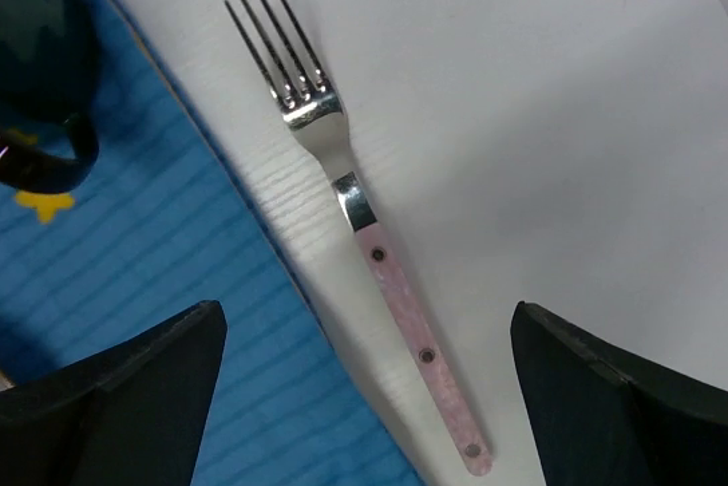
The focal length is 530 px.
1. If the photo were flipped vertically, which side would the mug be on, right or left?
A: left
B: right
A
2. In a sideways sweep starting at the far left edge of the camera view, does the gripper line up with the mug before or after its current spot?
A: after
B: before
B
